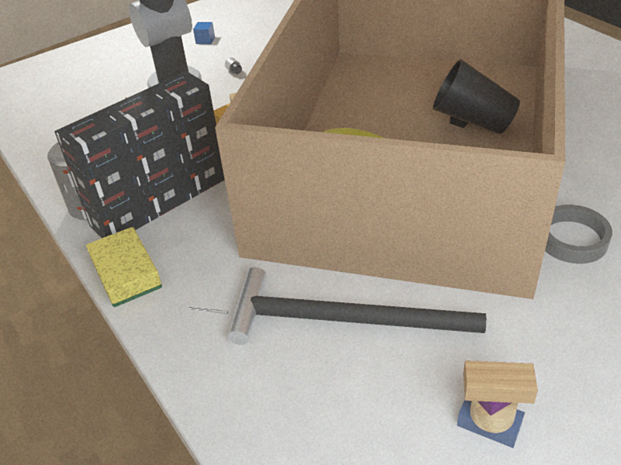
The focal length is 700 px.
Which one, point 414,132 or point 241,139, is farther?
point 414,132

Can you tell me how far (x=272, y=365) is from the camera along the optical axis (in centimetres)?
84.5

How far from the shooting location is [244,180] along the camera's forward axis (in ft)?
2.901

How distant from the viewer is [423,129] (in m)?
1.183

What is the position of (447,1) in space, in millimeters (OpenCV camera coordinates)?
(249, -419, 1268)

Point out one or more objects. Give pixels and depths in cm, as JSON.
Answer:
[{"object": "block", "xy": [500, 381], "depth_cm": 69.6}, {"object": "hammer", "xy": [340, 312], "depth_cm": 87.1}, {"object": "box", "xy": [143, 154], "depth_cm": 98.4}]

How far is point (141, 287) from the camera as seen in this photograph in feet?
3.056

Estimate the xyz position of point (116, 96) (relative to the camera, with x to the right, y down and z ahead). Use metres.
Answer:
(-0.370, -0.259, 1.330)

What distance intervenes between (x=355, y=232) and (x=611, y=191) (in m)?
0.420

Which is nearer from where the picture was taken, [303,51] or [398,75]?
[303,51]

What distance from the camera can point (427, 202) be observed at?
0.832 m

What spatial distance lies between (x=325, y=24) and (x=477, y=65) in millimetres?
303

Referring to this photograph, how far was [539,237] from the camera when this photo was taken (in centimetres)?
82.5

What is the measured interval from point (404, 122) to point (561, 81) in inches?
14.48

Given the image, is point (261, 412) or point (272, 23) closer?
point (261, 412)

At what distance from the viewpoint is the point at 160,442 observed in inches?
70.09

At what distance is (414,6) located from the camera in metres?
1.290

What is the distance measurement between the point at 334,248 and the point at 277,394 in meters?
0.214
